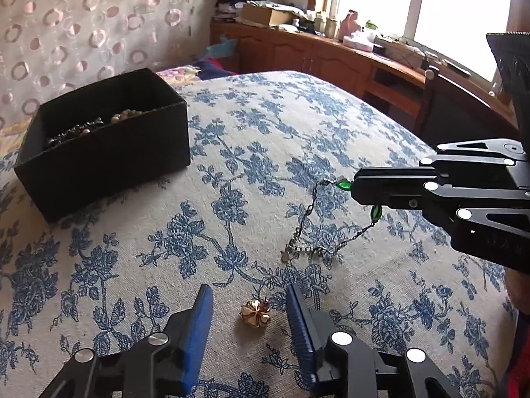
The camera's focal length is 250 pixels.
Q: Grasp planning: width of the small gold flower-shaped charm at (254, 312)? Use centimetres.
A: 1.4
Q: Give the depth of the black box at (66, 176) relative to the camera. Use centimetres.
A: 13.5
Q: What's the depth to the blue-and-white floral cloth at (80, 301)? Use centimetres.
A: 11.8
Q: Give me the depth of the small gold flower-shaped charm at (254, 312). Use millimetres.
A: 123
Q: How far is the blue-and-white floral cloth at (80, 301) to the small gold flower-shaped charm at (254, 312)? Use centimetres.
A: 10.1
